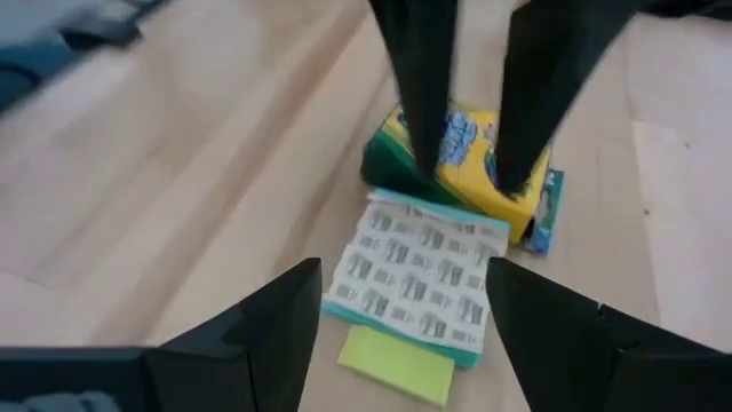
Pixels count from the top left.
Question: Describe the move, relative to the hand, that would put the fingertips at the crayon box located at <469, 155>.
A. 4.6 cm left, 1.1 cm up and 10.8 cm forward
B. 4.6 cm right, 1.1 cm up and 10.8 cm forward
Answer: B

